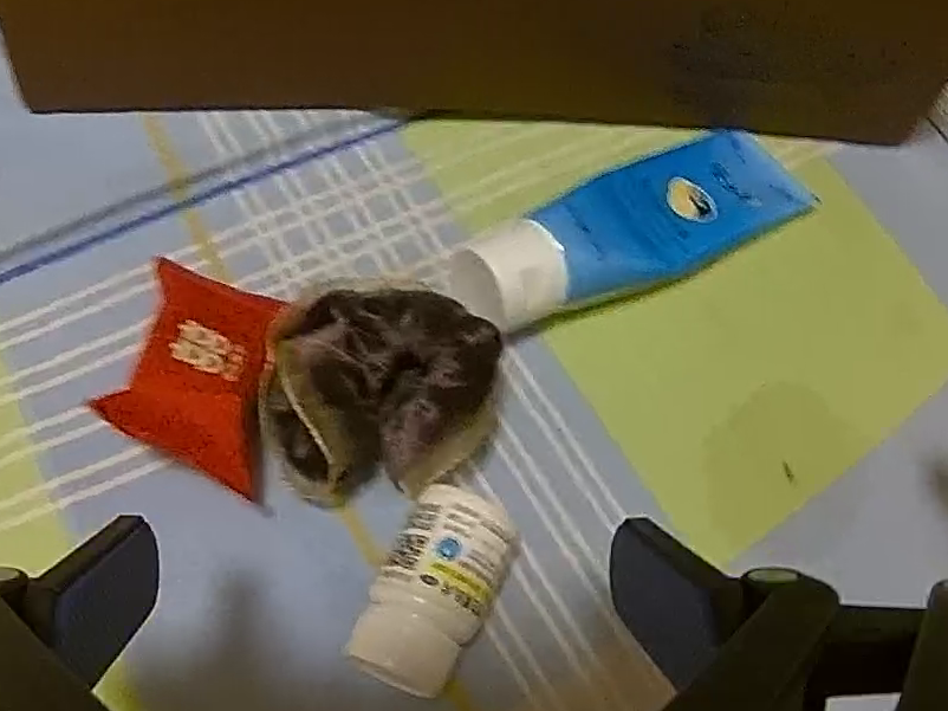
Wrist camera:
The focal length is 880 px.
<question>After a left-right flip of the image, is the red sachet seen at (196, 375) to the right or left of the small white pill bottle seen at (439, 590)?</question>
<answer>Right.</answer>
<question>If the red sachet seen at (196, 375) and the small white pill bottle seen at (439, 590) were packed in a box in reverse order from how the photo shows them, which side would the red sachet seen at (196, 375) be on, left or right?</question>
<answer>Right.</answer>
